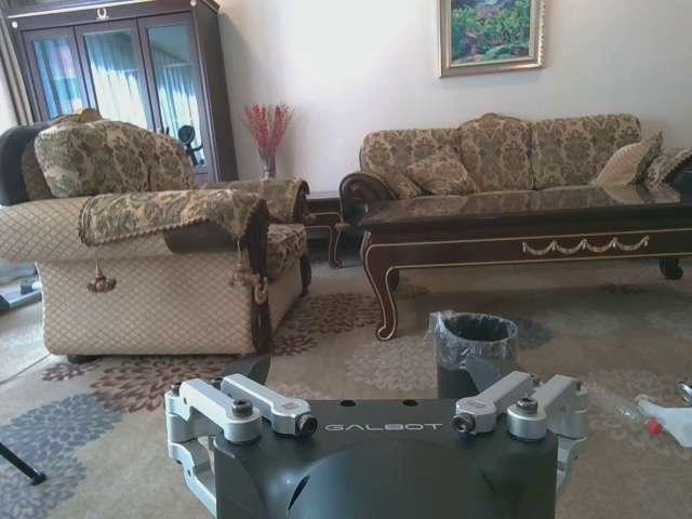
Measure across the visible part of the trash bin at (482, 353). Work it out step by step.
Real size ≈ 20.5 cm
Opposite edges: (436, 355), (516, 352)
Size in pixels = √((516 − 436)² + (355 − 352)²) = 80 px
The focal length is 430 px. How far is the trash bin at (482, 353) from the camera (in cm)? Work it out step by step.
Depth = focal length × real size / size in pixels = 430 × 20.5 / 80 = 110.2 cm
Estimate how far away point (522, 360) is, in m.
1.513
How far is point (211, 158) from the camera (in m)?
3.353
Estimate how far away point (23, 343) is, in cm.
202.4
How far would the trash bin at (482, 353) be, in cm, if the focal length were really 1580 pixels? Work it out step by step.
Depth = focal length × real size / size in pixels = 1580 × 20.5 / 80 = 404.9 cm
